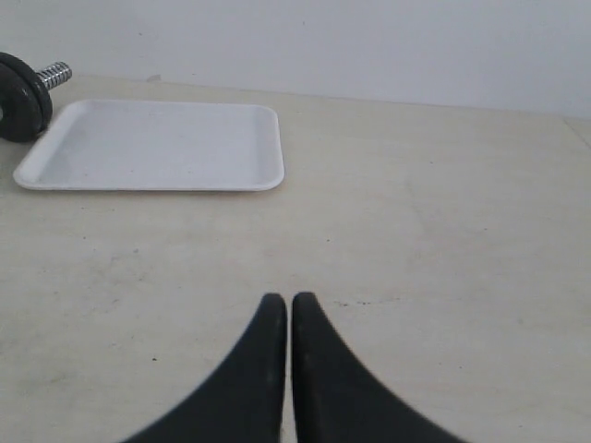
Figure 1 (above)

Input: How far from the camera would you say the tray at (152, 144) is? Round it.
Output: 52 centimeters
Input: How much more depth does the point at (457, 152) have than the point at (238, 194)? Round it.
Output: 11 centimeters
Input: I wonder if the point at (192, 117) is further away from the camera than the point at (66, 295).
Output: Yes
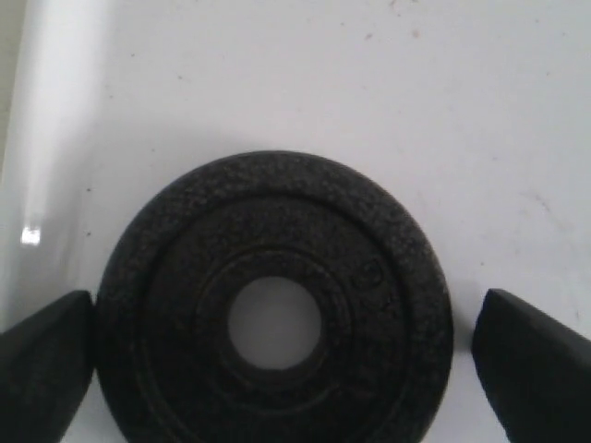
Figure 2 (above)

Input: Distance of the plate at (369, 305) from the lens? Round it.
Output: 11 centimeters
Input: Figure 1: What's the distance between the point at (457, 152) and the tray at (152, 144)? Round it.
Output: 37 centimeters
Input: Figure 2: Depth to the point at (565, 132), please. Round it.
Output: 13 centimeters
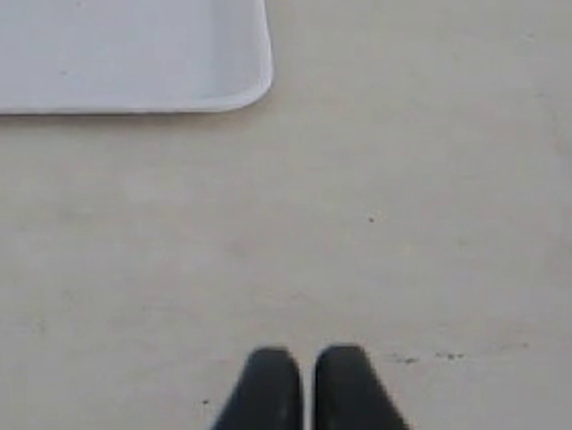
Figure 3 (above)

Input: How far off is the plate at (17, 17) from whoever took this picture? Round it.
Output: 52 centimeters
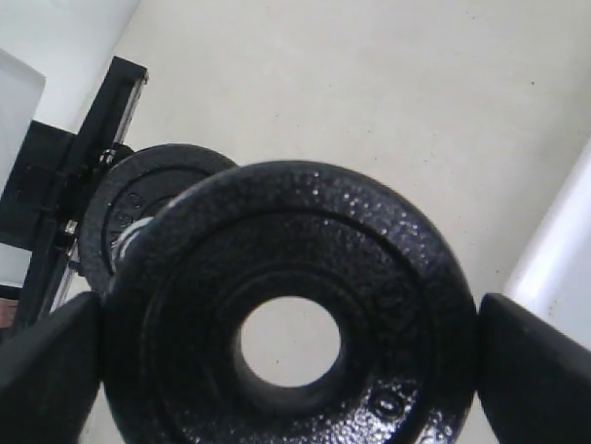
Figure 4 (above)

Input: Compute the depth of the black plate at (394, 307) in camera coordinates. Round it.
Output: 10 centimeters
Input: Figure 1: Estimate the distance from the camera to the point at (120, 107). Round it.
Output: 59 centimeters
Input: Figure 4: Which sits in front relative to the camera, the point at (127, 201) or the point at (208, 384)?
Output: The point at (208, 384)
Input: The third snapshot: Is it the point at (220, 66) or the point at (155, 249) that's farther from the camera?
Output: The point at (220, 66)
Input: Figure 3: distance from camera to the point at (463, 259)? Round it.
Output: 39 centimeters
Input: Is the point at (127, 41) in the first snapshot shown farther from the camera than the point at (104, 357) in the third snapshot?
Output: Yes
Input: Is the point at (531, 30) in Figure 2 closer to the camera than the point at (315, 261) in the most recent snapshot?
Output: No
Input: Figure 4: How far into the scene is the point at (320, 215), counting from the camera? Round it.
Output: 10 centimeters
